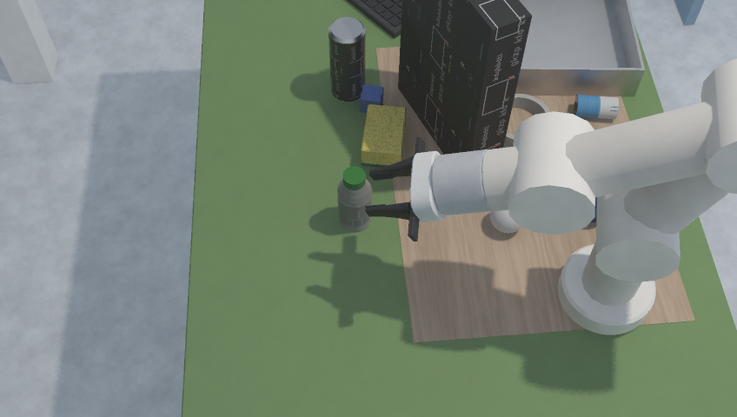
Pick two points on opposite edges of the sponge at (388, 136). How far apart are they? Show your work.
Actual size ~ 5.7 cm
Endpoints: (364, 134), (402, 138)
Size in the image = sqrt((402 - 364)**2 + (138 - 134)**2) = 38 px
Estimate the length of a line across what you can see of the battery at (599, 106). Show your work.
Actual size ~ 6.6 cm
Endpoints: (573, 105), (618, 108)
Size in the image = sqrt((618 - 573)**2 + (108 - 105)**2) = 45 px
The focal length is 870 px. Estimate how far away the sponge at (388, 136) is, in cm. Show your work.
Distance from the camera = focal length * actual size / size in the image = 870 * 5.7 / 38 = 130.5 cm
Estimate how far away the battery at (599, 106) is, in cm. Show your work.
Distance from the camera = focal length * actual size / size in the image = 870 * 6.6 / 45 = 127.6 cm
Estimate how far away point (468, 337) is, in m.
1.119
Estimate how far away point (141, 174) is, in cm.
218.9
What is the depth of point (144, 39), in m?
2.451
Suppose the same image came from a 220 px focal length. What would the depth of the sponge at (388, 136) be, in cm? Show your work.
Distance from the camera = focal length * actual size / size in the image = 220 * 5.7 / 38 = 33.0 cm
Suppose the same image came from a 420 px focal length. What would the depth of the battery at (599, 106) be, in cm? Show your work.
Distance from the camera = focal length * actual size / size in the image = 420 * 6.6 / 45 = 61.6 cm
